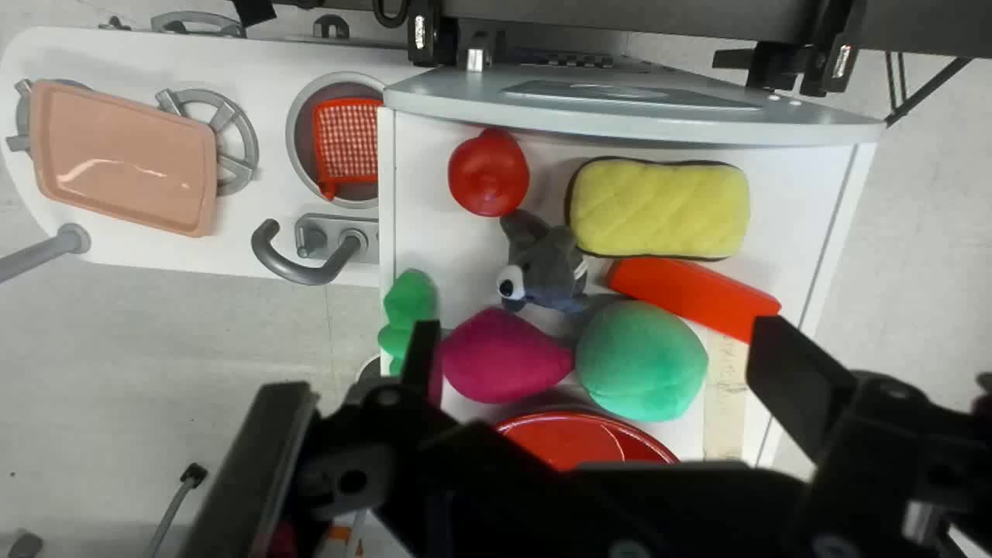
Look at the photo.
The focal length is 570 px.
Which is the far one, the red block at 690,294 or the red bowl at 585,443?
red bowl
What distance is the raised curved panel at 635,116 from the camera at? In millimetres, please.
262
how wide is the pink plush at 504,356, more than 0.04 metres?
yep
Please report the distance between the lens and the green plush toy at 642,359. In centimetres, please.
28.4
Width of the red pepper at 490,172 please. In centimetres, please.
3.9
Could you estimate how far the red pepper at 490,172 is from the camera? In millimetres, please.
265
